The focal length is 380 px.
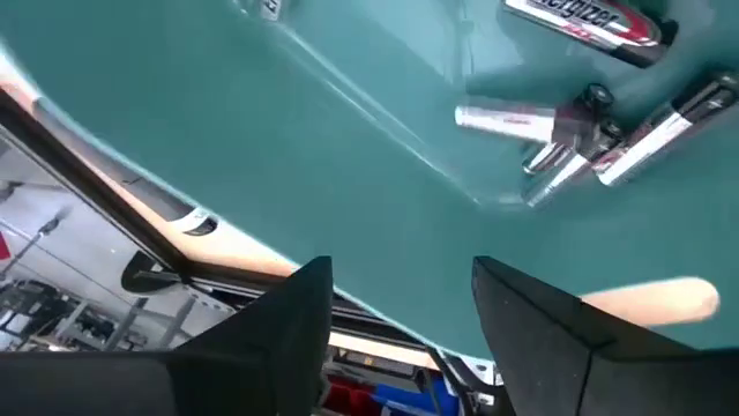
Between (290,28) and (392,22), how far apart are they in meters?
0.04

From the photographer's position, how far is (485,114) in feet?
0.47

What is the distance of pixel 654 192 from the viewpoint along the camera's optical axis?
0.14m

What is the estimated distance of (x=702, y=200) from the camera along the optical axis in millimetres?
122

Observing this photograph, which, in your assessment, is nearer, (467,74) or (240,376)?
(240,376)

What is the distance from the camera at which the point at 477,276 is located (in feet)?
0.36

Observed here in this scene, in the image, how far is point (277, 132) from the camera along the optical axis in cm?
14.7

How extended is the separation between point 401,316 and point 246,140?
92 mm

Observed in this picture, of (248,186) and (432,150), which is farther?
(432,150)

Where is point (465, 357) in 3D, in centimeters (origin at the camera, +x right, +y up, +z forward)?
(4.0, -6.3, 16.1)

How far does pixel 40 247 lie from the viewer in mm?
3399

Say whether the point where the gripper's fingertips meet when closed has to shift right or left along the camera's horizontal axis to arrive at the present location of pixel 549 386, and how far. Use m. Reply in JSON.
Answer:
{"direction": "right", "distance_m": 0.024}

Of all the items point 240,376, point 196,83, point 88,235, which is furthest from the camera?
point 88,235

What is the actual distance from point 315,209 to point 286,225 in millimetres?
14

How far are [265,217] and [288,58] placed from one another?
0.221 ft

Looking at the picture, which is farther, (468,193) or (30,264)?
(30,264)

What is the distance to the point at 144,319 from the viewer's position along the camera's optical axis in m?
3.51

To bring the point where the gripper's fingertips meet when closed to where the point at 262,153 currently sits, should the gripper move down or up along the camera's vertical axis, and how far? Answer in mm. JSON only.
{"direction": "up", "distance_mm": 41}

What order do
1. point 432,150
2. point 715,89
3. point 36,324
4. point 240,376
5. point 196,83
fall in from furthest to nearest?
point 36,324
point 432,150
point 196,83
point 715,89
point 240,376

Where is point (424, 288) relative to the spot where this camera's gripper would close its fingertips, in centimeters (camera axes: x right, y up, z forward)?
(1.2, -1.4, 5.2)

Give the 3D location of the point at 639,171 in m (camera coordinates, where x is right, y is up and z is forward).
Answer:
(0.096, 0.014, 0.133)

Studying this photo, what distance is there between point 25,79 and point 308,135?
0.09 meters

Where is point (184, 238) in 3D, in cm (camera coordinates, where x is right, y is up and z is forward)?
(-18.9, -2.7, 37.3)

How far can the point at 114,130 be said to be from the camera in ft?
0.37

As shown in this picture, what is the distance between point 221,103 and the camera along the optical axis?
137 mm

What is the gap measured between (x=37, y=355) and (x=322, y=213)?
11.5 cm

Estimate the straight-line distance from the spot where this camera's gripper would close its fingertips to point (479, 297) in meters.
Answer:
0.02
